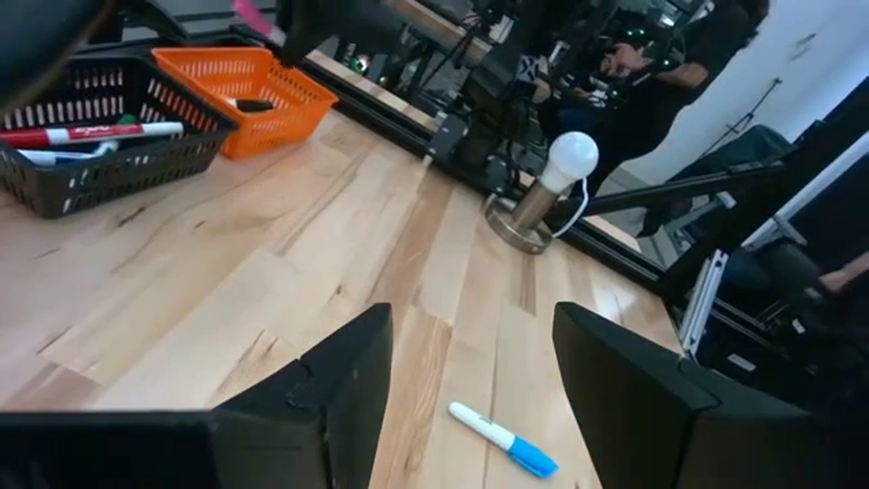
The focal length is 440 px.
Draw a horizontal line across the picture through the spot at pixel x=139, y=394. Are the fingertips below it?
No
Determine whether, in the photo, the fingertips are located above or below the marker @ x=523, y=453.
Above
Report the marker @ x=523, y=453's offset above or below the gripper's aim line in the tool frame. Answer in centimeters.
18.7 cm down
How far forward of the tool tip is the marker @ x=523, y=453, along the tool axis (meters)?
About 0.146 m
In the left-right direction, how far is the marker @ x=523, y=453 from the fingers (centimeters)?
5.0 cm to the right
